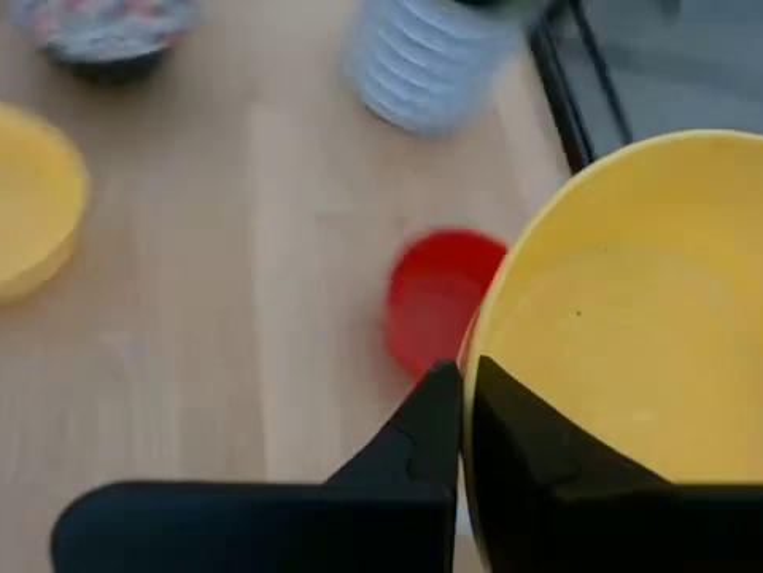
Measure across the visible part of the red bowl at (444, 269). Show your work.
Real size ≈ 10.4 cm
Opposite edges: (400, 363), (464, 229)
Size in pixels = sqrt((464 - 400)^2 + (363 - 229)^2) = 148 px
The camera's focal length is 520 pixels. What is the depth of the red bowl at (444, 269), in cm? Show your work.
Depth = focal length * real size / size in pixels = 520 * 10.4 / 148 = 36.5 cm
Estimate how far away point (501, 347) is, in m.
0.136
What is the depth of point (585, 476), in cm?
5.9
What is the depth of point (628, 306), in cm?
14.8
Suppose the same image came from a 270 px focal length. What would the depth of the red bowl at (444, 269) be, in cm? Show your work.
Depth = focal length * real size / size in pixels = 270 * 10.4 / 148 = 19.0 cm
